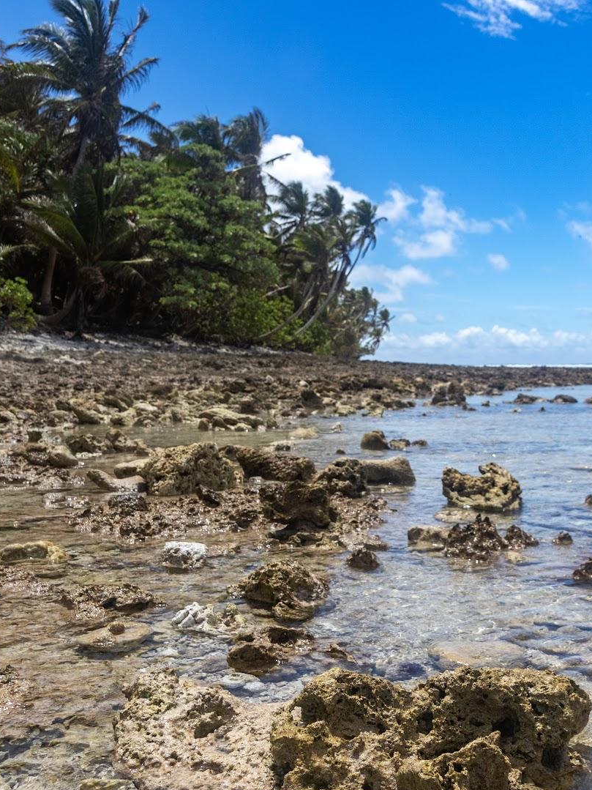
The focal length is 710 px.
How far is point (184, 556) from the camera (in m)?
5.957
